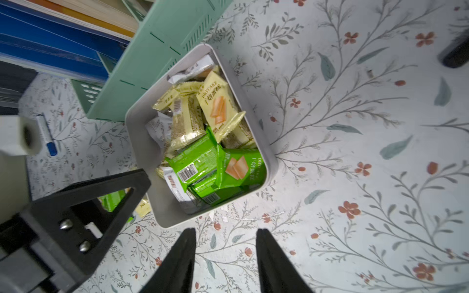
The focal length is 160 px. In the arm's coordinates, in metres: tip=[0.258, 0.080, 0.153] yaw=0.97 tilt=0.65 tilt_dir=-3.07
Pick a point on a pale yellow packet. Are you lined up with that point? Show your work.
Pale yellow packet: at (223, 116)
Going straight down, the gripper lands at: (273, 185)
Error right in the picture ~ -0.048 m
Error up in the picture ~ 0.084 m
Picture right, in the arm's axes = (cos(yaw), sin(yaw)) = (cos(0.97), sin(0.97)) = (0.565, 0.825)
Picture up, in the arm's axes = (-sin(yaw), cos(yaw)) = (-0.825, 0.565)
Move = error right * picture right + error up * picture up = -0.048 * (0.565, 0.825) + 0.084 * (-0.825, 0.565) = (-0.096, 0.008) m
New position = tip + move = (0.258, 0.080) + (-0.096, 0.008) = (0.162, 0.088) m
Distance to move = sqrt((-0.096)**2 + 0.008**2) = 0.096 m
Lined up (within 0.02 m)? 0.096 >= 0.02, so no
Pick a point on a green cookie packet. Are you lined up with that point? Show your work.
Green cookie packet: at (241, 170)
Going straight down, the gripper lands at: (273, 185)
Error right in the picture ~ -0.031 m
Error up in the picture ~ 0.024 m
Picture right, in the arm's axes = (cos(yaw), sin(yaw)) = (cos(0.97), sin(0.97)) = (0.565, 0.825)
Picture up, in the arm's axes = (-sin(yaw), cos(yaw)) = (-0.825, 0.565)
Move = error right * picture right + error up * picture up = -0.031 * (0.565, 0.825) + 0.024 * (-0.825, 0.565) = (-0.037, -0.012) m
New position = tip + move = (0.258, 0.080) + (-0.037, -0.012) = (0.221, 0.068) m
Distance to move = sqrt((-0.037)**2 + (-0.012)**2) = 0.039 m
Lined up (within 0.02 m)? 0.039 >= 0.02, so no
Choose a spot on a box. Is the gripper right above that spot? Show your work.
Box: at (170, 215)
Going straight down, the gripper lands at: (273, 185)
Error right in the picture ~ -0.149 m
Error up in the picture ~ -0.048 m
Picture right, in the arm's axes = (cos(yaw), sin(yaw)) = (cos(0.97), sin(0.97)) = (0.565, 0.825)
Picture up, in the arm's axes = (-sin(yaw), cos(yaw)) = (-0.825, 0.565)
Move = error right * picture right + error up * picture up = -0.149 * (0.565, 0.825) + (-0.048) * (-0.825, 0.565) = (-0.045, -0.150) m
New position = tip + move = (0.258, 0.080) + (-0.045, -0.150) = (0.213, -0.070) m
Distance to move = sqrt((-0.045)**2 + (-0.150)**2) = 0.157 m
Lined up (within 0.02 m)? 0.157 >= 0.02, so no
